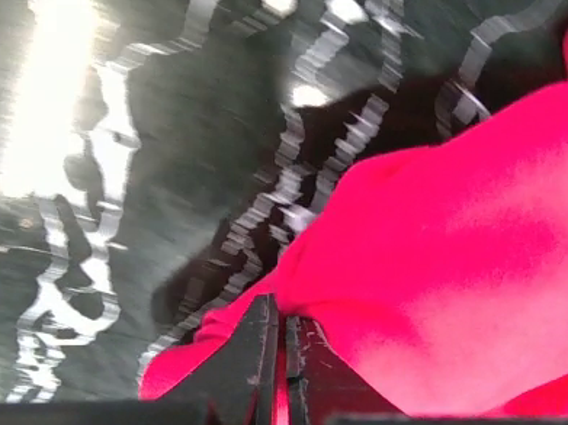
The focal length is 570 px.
distance camera the surface at (363, 403)
A. 82 mm
B. 48 mm
Answer:
A
Is the surface at (47, 234) located more distant from the camera compared to the surface at (250, 374)?
A. Yes
B. No
Answer:
A
What depth does the camera see the surface at (79, 335) at?
A. 205 mm
B. 307 mm
Answer:
A
How distant is the surface at (79, 335) from the surface at (363, 403)?
A. 151 mm
B. 327 mm
C. 70 mm
Answer:
A
camera to the surface at (246, 196) distance pls
A. 103 mm
B. 194 mm
Answer:
B
How far is the surface at (47, 234) away from the surface at (435, 90)?
A. 375 mm
B. 619 mm
C. 138 mm
D. 228 mm
Answer:
C
Let me know whether the surface at (25, 118) is farther from the camera than 330 mm.
A. Yes
B. No
Answer:
B
distance the surface at (250, 374) and the surface at (25, 118)
A. 128 mm
B. 76 mm
C. 215 mm
Answer:
A
